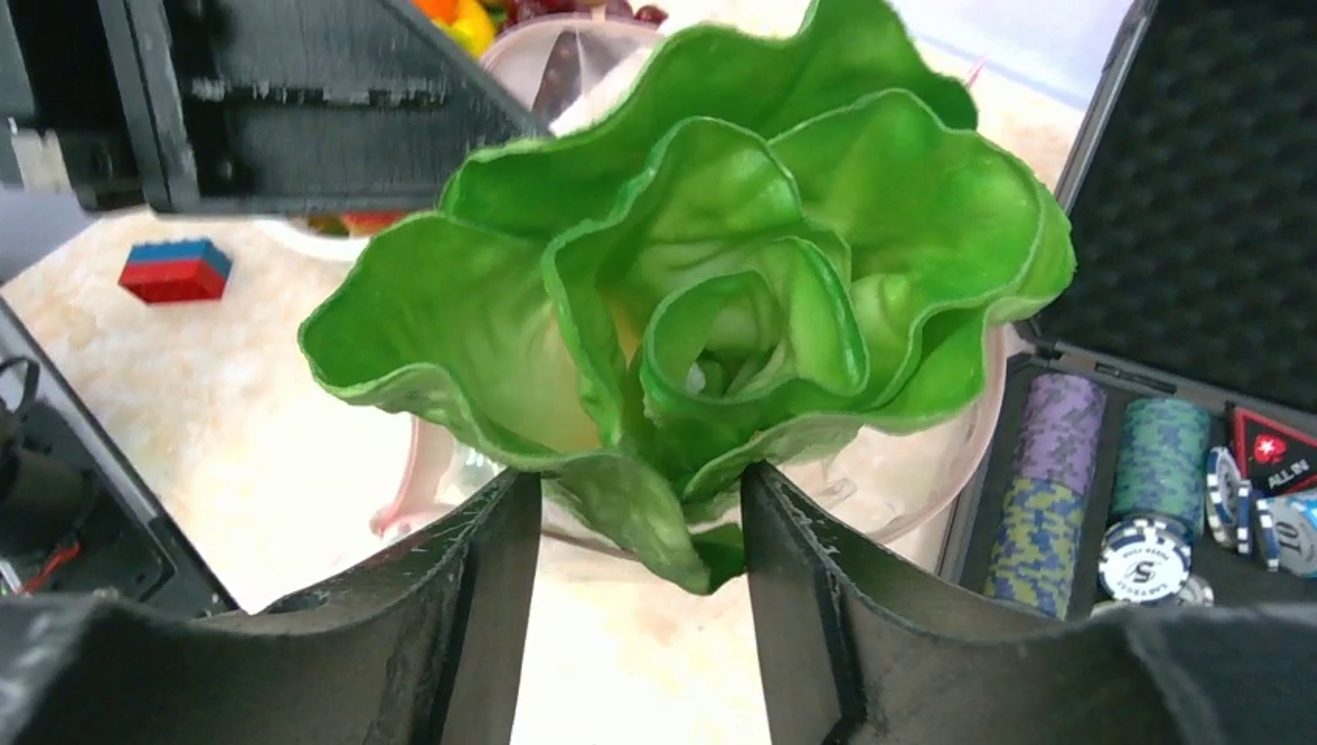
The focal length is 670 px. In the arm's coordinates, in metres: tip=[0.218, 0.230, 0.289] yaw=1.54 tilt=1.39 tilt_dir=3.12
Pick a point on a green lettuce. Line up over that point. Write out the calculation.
Green lettuce: pixel (698, 286)
Going straight down, the gripper lands at: (640, 469)
Offset right in the picture: about 0.014 m
Offset up in the picture: about 0.019 m
Picture right, in the arm's axes = (cos(yaw), sin(yaw)) = (cos(1.54), sin(1.54)) = (0.031, 1.000)
Picture up, in the arm's axes = (-sin(yaw), cos(yaw)) = (-1.000, 0.031)
Move = offset right * picture right + offset up * picture up = 0.014 * (0.031, 1.000) + 0.019 * (-1.000, 0.031) = (-0.019, 0.015) m
Goal = tip + move = (0.218, 0.230) + (-0.019, 0.015) = (0.199, 0.245) m
Distance to move = sqrt((-0.019)^2 + 0.015^2) = 0.024 m
Already lined up (within 0.02 m)? 0.024 >= 0.02, so no
